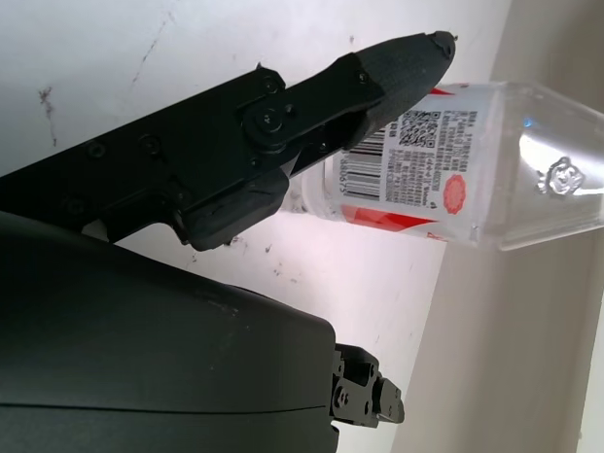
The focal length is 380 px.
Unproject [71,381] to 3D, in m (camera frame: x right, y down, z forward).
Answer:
(-0.031, 0.021, 0.051)

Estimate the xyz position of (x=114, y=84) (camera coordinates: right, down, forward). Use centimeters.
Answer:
(-6.2, -4.7, 12.6)

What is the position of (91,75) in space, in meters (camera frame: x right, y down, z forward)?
(-0.066, -0.047, 0.120)

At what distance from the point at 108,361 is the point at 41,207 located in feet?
0.100

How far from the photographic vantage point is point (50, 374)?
0.049m

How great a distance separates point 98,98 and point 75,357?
0.099 meters

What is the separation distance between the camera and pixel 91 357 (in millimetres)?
53

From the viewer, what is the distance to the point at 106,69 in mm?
123

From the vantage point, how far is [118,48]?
12.5cm

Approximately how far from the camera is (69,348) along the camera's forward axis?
2.02 inches

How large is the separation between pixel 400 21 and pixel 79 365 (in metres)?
0.331

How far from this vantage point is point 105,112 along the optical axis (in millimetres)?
126

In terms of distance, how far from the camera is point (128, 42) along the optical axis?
127 millimetres

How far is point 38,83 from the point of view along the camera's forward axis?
4.29 inches

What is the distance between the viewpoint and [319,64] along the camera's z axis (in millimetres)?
222
